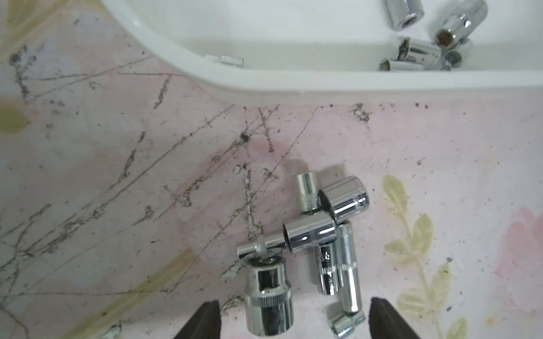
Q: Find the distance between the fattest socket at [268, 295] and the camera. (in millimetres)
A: ~118 millimetres
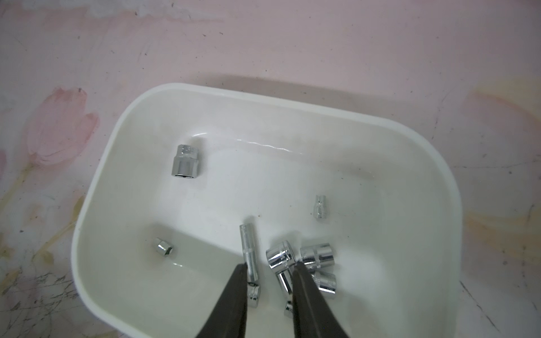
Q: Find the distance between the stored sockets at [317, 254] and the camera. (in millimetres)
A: ~161 millimetres
